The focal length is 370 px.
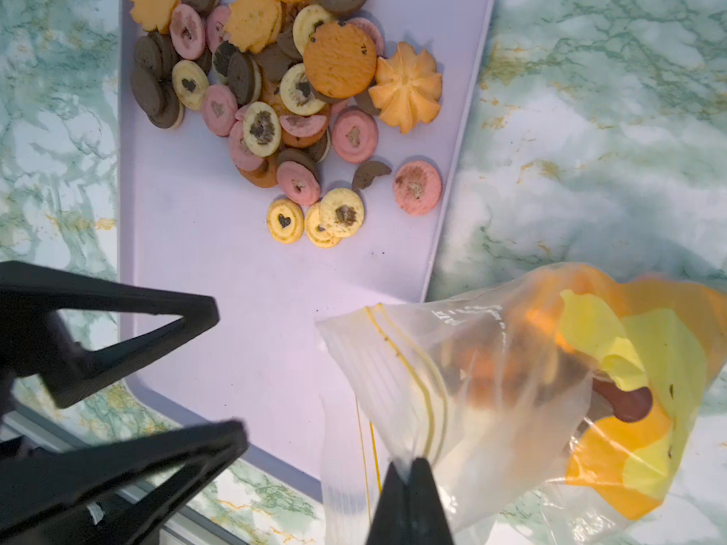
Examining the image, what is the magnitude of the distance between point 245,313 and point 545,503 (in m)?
0.240

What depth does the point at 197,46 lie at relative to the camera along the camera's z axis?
0.267 m

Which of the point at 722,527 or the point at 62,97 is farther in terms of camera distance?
the point at 62,97

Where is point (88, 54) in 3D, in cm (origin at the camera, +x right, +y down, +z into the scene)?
(-23.0, -17.1, 33.4)

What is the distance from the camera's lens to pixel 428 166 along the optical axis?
0.219 m

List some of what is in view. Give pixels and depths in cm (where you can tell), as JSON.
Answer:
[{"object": "cookies", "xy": [292, 88], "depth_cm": 23.1}, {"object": "ziploc bag", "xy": [505, 381]}]

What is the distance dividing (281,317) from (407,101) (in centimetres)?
16.9

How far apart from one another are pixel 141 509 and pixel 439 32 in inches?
9.79

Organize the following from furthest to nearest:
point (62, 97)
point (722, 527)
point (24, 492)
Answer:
point (62, 97)
point (722, 527)
point (24, 492)

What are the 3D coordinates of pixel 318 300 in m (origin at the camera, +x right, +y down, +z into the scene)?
(-0.030, 0.019, 0.272)

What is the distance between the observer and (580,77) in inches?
7.35

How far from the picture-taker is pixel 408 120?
0.697 ft

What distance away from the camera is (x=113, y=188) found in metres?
0.348

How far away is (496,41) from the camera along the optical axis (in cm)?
19.9

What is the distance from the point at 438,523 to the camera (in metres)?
0.071

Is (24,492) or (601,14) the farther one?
(601,14)

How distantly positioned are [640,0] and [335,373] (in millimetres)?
272

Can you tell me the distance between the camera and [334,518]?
0.300 meters
